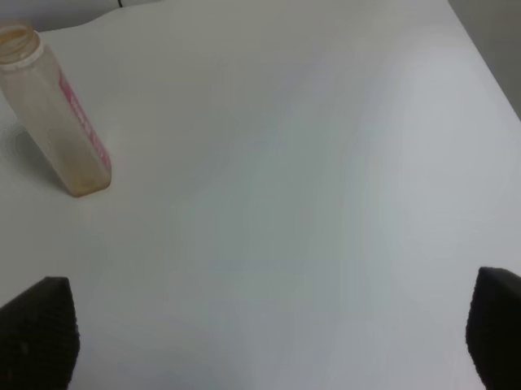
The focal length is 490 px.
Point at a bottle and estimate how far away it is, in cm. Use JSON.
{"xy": [37, 89], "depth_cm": 34.0}
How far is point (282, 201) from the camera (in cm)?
42.0
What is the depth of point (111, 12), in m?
0.614
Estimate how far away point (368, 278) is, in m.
0.371
